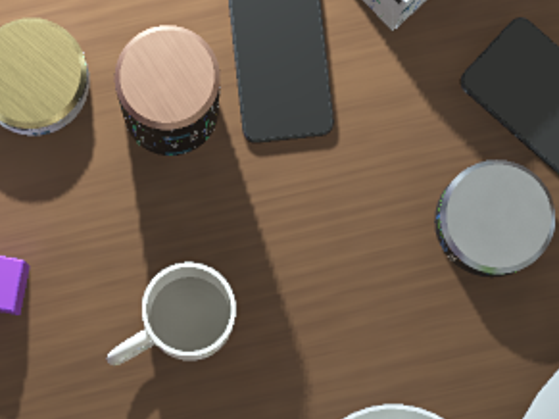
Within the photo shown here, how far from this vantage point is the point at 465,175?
1094 mm

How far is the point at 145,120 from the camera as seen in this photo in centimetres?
101.4

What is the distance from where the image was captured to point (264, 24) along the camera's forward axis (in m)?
1.131

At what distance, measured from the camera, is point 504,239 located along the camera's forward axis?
108.9 cm

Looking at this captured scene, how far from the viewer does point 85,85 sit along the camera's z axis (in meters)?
1.097

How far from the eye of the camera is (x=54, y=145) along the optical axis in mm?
1118

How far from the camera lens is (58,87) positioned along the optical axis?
3.573 ft

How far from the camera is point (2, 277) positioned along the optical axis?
3.485 feet
